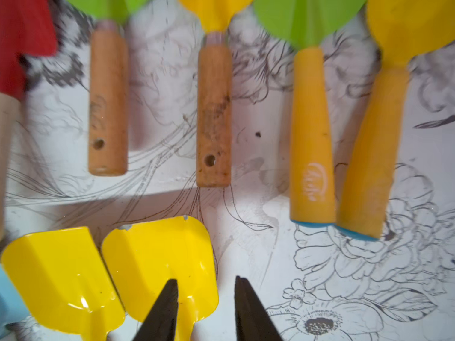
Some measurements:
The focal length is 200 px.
Query: Where along the depth axis is the yellow shovels at column 161, row 264, counting from the camera (inches)? Just the number.
Result: 5.7
Query: how far left-right is the yellow shovels at column 161, row 264 relative to the hand
Use inches. Just the number. Positive means right.
Result: -1.3
